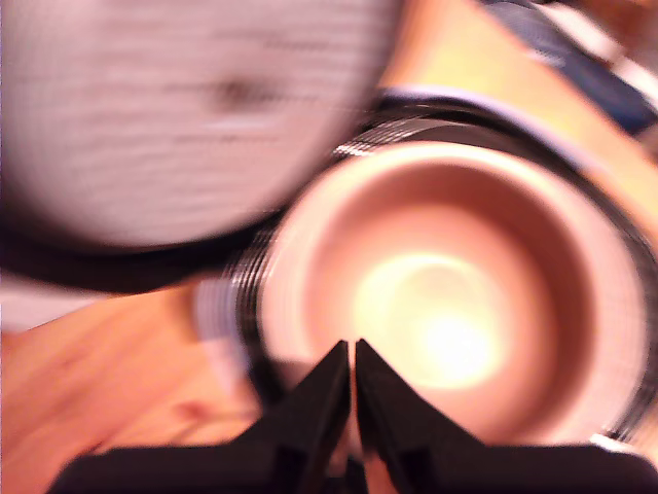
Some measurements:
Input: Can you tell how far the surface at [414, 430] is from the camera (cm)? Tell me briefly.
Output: The camera is separated from the surface at [414, 430] by 8.3 centimeters.
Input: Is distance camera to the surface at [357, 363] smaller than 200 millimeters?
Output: Yes.
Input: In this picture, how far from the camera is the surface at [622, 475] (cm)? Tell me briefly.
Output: The distance from the camera to the surface at [622, 475] is 5.2 centimeters.
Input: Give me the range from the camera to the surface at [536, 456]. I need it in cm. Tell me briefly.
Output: Measured from the camera, the surface at [536, 456] is 5.5 centimeters away.
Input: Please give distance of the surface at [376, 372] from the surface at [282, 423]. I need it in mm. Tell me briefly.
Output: The surface at [376, 372] and the surface at [282, 423] are 29 millimeters apart.
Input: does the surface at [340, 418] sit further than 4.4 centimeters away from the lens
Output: Yes.
